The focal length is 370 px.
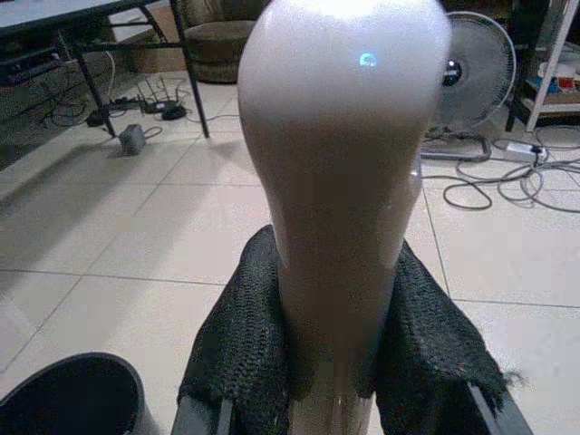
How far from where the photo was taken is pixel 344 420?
78mm

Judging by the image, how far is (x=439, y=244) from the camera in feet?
3.38

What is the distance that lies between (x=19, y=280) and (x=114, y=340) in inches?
17.12

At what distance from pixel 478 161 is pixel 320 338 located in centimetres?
148.2

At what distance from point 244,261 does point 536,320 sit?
0.96m

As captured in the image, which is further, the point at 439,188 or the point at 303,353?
the point at 439,188

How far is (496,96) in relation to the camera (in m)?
1.27

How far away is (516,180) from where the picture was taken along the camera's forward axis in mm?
1241

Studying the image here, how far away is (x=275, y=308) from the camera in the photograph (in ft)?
0.20

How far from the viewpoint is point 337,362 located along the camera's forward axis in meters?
0.06

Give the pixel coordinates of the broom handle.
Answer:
(341, 180)

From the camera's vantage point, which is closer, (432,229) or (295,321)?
(295,321)

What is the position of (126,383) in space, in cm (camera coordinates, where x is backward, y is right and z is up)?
(-60.6, -27.3, -27.1)

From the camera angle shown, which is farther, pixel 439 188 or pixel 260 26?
pixel 439 188

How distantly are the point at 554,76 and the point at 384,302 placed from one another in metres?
1.84

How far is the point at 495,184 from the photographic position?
1237mm

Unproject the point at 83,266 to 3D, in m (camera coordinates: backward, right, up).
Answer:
(-1.091, -0.618, -0.143)

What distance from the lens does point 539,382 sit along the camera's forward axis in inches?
28.45
